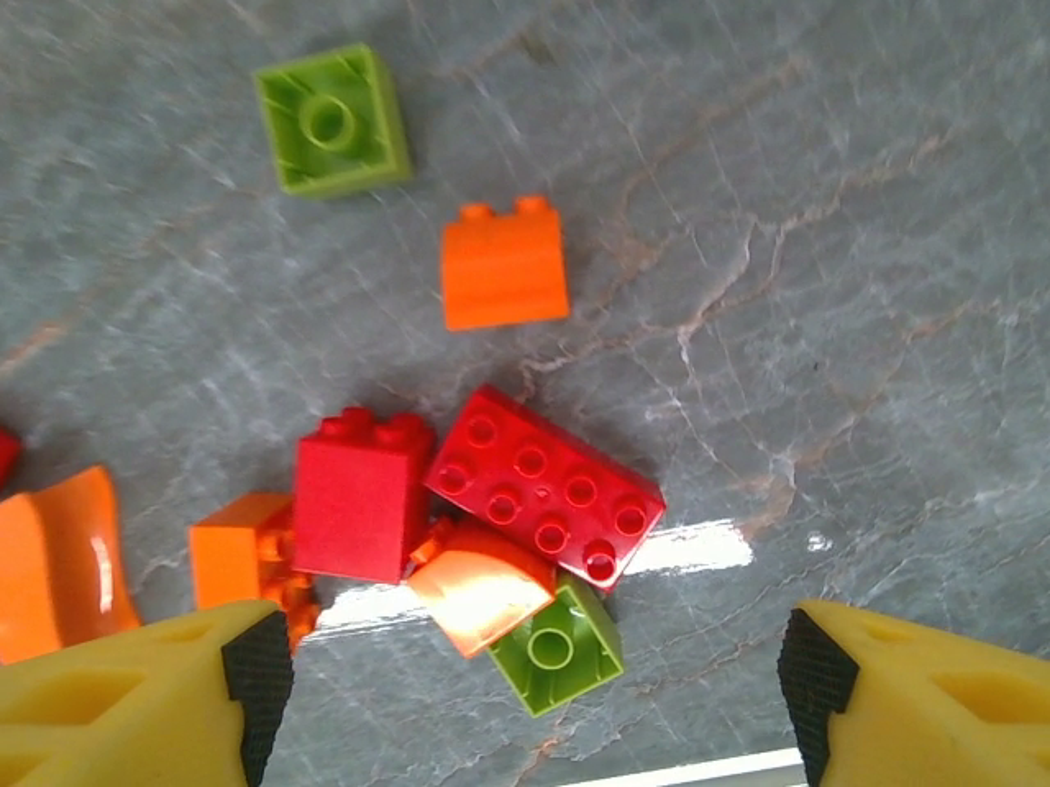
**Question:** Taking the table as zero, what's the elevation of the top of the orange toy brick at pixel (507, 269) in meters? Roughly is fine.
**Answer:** 0.03 metres

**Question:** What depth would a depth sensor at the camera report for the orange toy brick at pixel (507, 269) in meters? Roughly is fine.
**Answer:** 0.16 metres

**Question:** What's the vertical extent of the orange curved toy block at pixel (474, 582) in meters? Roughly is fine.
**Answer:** 0.03 metres

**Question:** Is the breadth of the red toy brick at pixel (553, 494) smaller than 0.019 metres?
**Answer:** no

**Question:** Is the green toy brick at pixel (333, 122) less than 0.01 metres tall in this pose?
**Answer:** no

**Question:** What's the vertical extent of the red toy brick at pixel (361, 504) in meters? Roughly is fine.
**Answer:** 0.03 metres

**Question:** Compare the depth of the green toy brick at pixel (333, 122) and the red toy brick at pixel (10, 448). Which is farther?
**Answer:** the red toy brick

